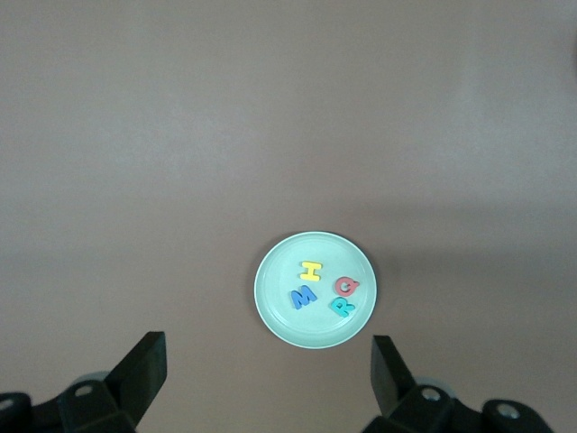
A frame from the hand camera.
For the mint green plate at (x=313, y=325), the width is 19.9cm.
